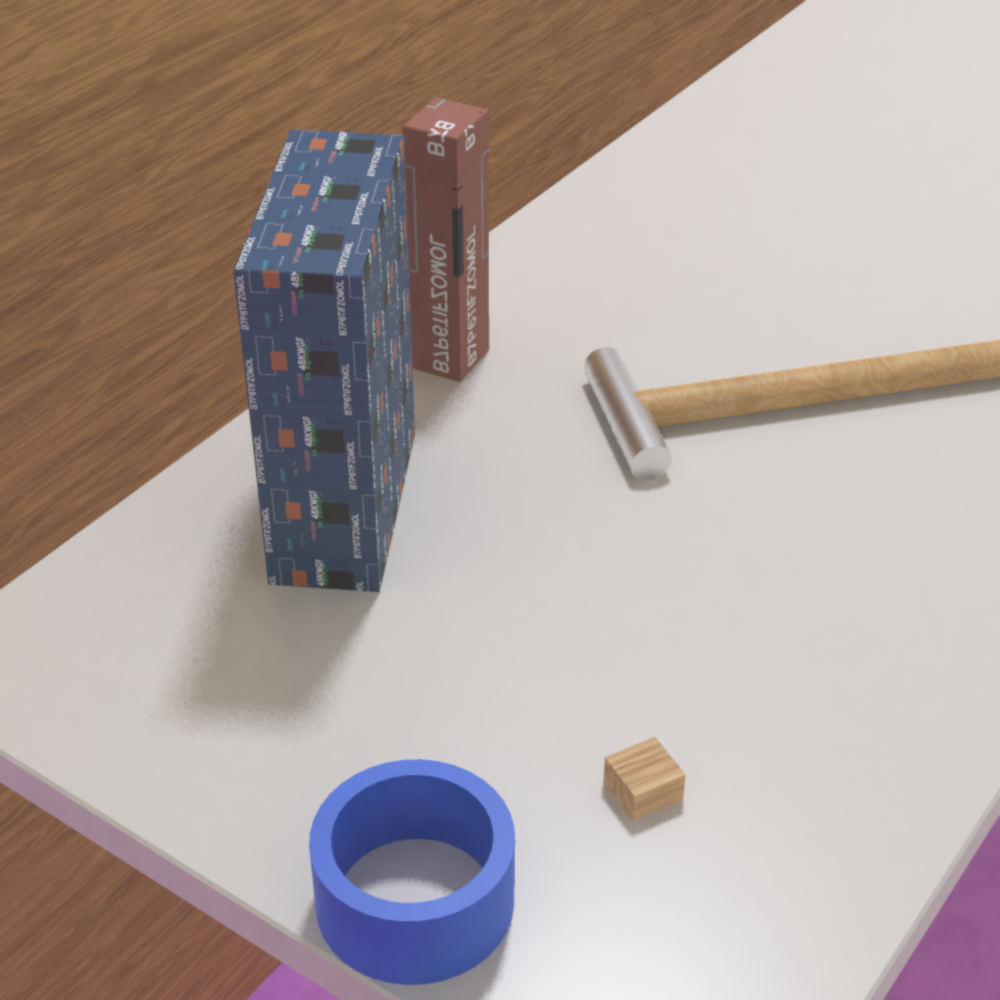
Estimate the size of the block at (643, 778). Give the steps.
Actual size ≈ 3.7 cm
Endpoints: (611, 792), (677, 764)
Apparent size = √((677 - 611)² + (792 - 764)²) = 72 px
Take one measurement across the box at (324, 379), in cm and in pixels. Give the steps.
Actual size ≈ 26.1 cm
Endpoints: (316, 131), (332, 588)
Apparent size = √((332 - 316)² + (588 - 131)²) = 457 px
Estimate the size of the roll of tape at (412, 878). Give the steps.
Actual size ≈ 10.7 cm
Endpoints: (412, 759), (412, 984)
Apparent size = 984 - 759 = 225 px
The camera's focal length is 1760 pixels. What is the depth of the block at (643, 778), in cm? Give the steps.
Distance = focal length × actual size / apparent size = 1760 × 3.7 / 72 = 90.4 cm
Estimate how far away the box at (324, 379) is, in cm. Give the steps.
Distance = focal length × actual size / apparent size = 1760 × 26.1 / 457 = 100.5 cm
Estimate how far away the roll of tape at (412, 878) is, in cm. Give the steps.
Distance = focal length × actual size / apparent size = 1760 × 10.7 / 225 = 83.7 cm
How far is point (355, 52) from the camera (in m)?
1.445
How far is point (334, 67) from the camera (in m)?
1.430
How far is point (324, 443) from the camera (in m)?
0.954
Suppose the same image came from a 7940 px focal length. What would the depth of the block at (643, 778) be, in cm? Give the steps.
Distance = focal length × actual size / apparent size = 7940 × 3.7 / 72 = 408.0 cm
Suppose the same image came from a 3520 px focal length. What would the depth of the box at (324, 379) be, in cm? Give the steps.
Distance = focal length × actual size / apparent size = 3520 × 26.1 / 457 = 201.0 cm
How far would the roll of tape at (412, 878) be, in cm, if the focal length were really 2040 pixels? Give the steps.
Distance = focal length × actual size / apparent size = 2040 × 10.7 / 225 = 97.0 cm
